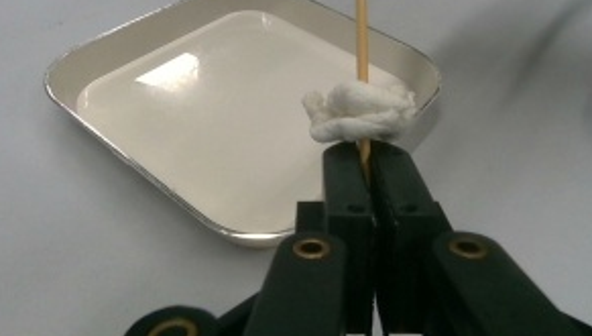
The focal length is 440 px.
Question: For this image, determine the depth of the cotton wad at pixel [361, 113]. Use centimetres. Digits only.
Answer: 9.3

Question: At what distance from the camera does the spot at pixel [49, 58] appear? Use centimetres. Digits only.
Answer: 24.1

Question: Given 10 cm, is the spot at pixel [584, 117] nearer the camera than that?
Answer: no

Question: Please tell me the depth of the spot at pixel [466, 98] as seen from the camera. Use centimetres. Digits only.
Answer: 24.2

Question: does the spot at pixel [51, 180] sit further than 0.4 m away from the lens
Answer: no

